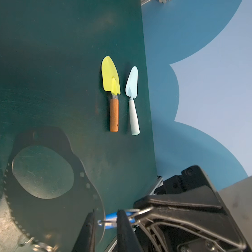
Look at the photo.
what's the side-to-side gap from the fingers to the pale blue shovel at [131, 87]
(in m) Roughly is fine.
Right: 0.09 metres

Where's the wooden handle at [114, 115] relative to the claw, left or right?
Right

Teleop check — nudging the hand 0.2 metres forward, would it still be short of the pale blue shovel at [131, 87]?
Yes

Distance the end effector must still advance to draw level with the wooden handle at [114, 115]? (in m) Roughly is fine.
About 0.30 metres

